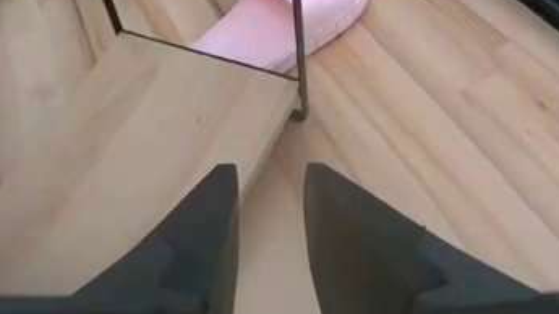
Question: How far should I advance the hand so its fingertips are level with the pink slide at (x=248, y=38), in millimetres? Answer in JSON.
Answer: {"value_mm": 396}

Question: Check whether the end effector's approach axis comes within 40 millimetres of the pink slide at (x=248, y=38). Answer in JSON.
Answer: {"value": false}

